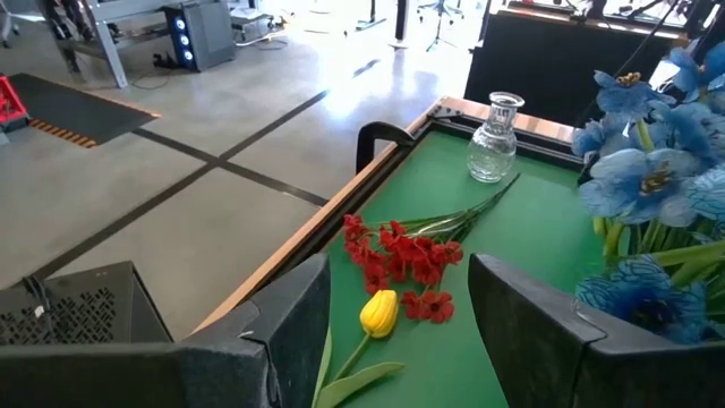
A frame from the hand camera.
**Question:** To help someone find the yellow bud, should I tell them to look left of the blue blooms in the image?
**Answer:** Yes

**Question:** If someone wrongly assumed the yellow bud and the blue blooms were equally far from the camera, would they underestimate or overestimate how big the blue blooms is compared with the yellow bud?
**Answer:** Overestimate

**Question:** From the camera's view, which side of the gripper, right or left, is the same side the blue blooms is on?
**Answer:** Right

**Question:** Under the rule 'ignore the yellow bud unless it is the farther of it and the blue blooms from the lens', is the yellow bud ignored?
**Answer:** No

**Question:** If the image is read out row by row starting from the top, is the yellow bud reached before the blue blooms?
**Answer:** No

